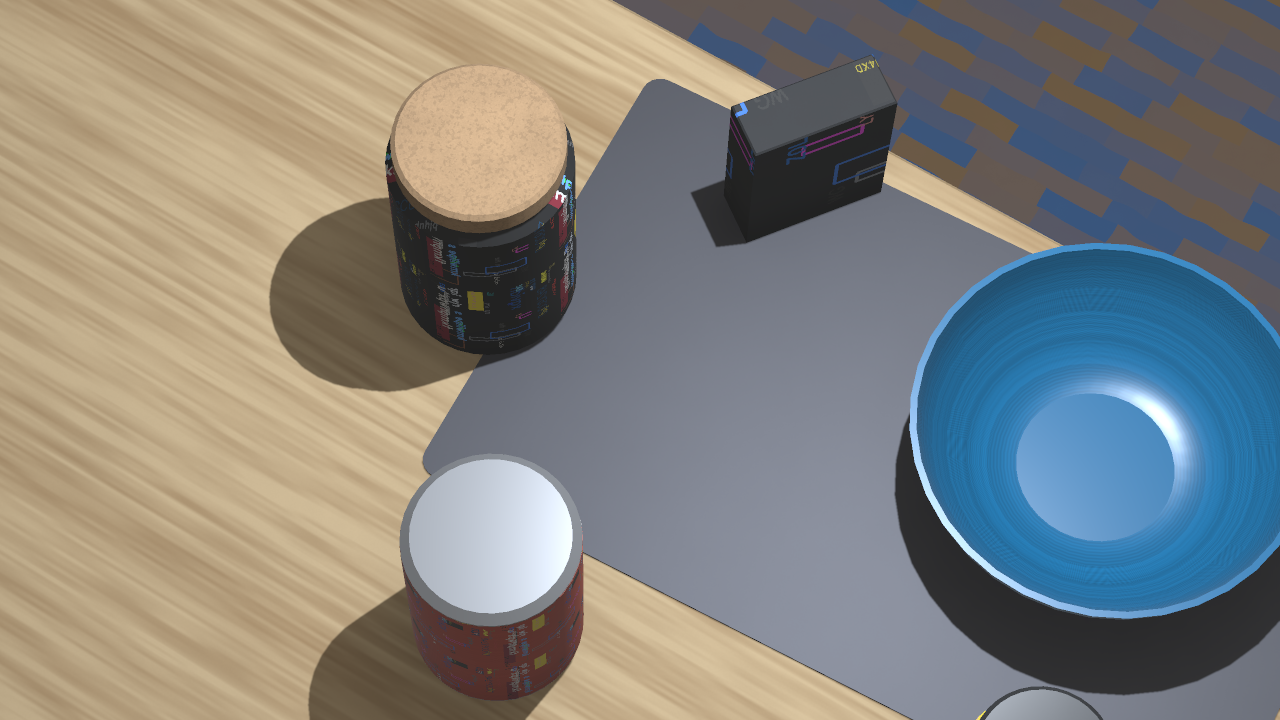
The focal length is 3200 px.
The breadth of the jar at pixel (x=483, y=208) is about 8 centimeters.
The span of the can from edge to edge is 7 centimeters.
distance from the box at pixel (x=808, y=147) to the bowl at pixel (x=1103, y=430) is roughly 18 centimeters
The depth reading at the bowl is 142 centimeters.
